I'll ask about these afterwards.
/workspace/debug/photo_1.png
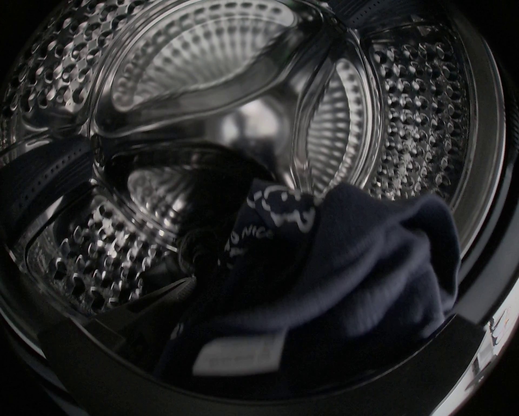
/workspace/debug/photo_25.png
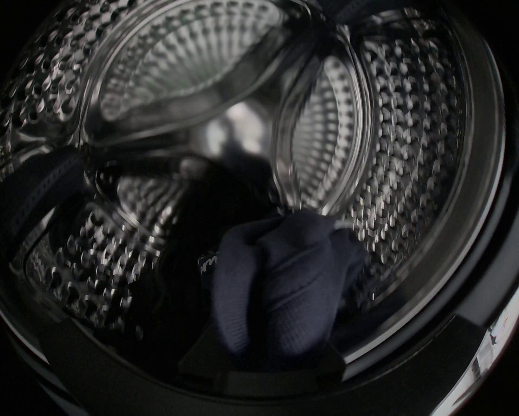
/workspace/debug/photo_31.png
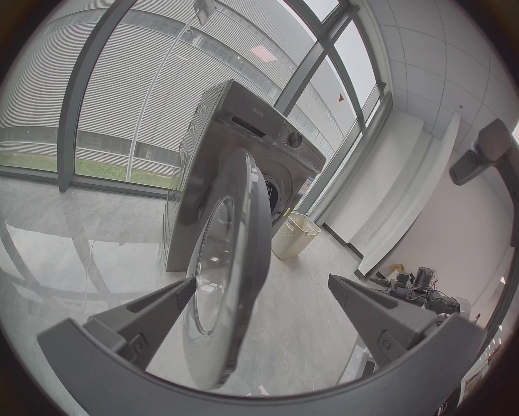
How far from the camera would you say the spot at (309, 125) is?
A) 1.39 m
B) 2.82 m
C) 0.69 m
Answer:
A) 1.39 m
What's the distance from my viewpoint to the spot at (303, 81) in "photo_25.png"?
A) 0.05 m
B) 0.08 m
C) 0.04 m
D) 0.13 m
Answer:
D) 0.13 m
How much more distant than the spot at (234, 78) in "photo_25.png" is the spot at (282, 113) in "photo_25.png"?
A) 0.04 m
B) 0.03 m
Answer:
B) 0.03 m
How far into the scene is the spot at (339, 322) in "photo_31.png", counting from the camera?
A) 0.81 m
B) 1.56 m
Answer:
A) 0.81 m
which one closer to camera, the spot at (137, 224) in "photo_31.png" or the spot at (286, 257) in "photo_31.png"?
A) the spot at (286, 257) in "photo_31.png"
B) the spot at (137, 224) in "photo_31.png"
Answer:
B) the spot at (137, 224) in "photo_31.png"
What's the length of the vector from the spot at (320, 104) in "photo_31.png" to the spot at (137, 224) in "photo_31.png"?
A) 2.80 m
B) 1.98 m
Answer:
B) 1.98 m
